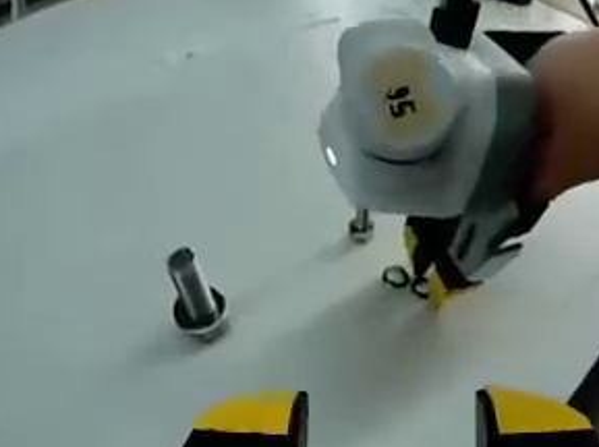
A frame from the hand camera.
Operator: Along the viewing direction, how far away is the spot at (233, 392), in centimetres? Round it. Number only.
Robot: 26
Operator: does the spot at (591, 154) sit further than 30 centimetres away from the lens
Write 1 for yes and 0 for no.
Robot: 0
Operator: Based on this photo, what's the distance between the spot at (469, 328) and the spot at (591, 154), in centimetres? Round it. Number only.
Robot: 16
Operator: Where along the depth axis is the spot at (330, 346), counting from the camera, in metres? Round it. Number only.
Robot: 0.27
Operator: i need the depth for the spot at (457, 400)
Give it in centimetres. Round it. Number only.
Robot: 24
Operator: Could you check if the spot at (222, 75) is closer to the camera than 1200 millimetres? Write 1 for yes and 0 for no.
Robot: 1
